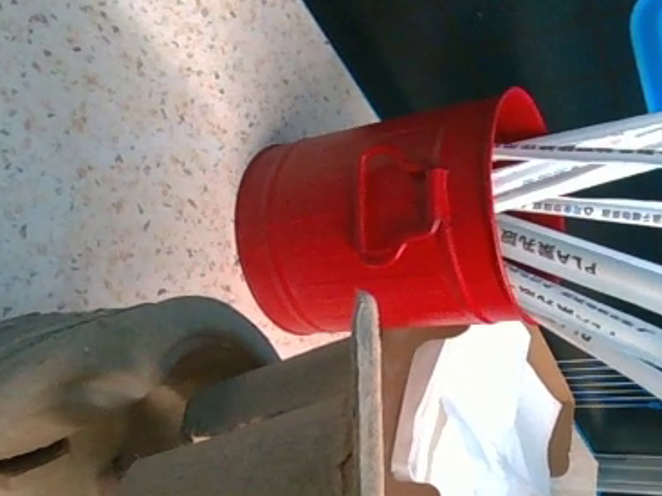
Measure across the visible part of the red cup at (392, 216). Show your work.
Actual size ≈ 8.3 cm
Edges: (386, 121), (400, 326)
Apparent size = √((400 − 386)² + (326 − 121)²) = 205 px
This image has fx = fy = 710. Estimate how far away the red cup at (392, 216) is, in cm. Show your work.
Distance from the camera = focal length × actual size / apparent size = 710 × 8.3 / 205 = 28.7 cm
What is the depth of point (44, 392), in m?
0.13
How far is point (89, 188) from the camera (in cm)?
23.9
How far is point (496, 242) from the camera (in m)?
0.25
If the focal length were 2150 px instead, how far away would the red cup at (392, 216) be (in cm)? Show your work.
Distance from the camera = focal length × actual size / apparent size = 2150 × 8.3 / 205 = 87.0 cm
